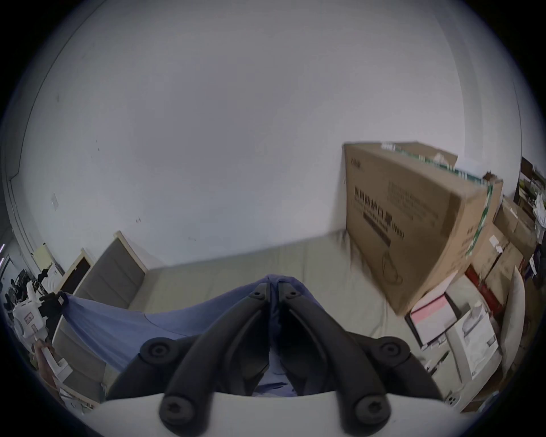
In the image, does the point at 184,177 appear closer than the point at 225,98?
No

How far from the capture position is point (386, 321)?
16.42 inches

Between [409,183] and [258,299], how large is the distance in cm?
47.6

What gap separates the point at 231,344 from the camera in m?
0.051

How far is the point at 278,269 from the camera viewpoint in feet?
2.551

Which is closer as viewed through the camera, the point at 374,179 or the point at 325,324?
the point at 325,324

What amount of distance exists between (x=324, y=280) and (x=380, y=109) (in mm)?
883

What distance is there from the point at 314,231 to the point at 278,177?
0.388 m

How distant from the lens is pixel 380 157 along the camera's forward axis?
442 millimetres

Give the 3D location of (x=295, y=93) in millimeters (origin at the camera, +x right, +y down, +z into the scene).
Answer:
(95, -534, 547)

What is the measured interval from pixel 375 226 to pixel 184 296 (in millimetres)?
991

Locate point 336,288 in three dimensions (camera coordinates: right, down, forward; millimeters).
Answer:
(270, 294, 611)

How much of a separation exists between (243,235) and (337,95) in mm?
869

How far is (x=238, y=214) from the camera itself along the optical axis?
82.9 cm

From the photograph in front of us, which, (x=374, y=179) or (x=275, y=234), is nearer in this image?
(x=374, y=179)

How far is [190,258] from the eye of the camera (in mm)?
960

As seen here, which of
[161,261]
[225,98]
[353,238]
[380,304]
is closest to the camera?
[380,304]

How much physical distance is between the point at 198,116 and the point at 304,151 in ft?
1.662

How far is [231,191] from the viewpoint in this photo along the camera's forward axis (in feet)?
2.504

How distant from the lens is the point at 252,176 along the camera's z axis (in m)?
0.737

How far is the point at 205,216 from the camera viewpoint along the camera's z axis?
2.690 feet

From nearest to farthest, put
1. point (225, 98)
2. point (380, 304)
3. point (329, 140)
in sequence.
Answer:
point (380, 304)
point (225, 98)
point (329, 140)

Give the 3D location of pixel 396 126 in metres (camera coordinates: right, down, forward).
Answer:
(0.666, -0.500, 0.605)
